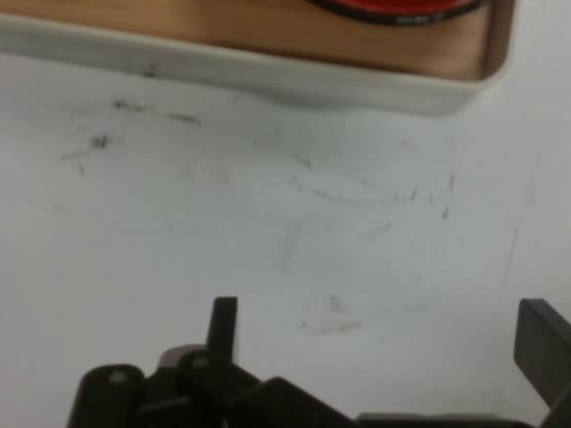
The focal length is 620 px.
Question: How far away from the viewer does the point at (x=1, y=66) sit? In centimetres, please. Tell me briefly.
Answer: The point at (x=1, y=66) sits 33.5 cm from the camera.

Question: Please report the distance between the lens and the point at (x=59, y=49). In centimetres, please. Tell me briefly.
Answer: In camera coordinates, the point at (x=59, y=49) has a depth of 33.5 cm.

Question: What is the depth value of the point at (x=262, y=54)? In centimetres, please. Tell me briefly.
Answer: The estimated depth of the point at (x=262, y=54) from the camera is 33.2 cm.

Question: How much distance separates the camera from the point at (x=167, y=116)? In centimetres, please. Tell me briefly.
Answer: The point at (x=167, y=116) lies at roughly 33.9 cm from the camera.

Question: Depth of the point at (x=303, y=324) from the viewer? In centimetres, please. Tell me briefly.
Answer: From the viewpoint of this photo, the point at (x=303, y=324) is 34.4 cm away.

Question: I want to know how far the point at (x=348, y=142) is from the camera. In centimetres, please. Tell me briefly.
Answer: Along the camera's viewing axis, the point at (x=348, y=142) is 34.1 cm out.

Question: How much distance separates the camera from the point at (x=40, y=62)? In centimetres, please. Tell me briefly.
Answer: Along the camera's viewing axis, the point at (x=40, y=62) is 33.6 cm out.

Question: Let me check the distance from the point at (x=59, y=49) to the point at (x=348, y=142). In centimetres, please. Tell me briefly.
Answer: Measured point to point, the point at (x=59, y=49) and the point at (x=348, y=142) are 16.4 cm apart.

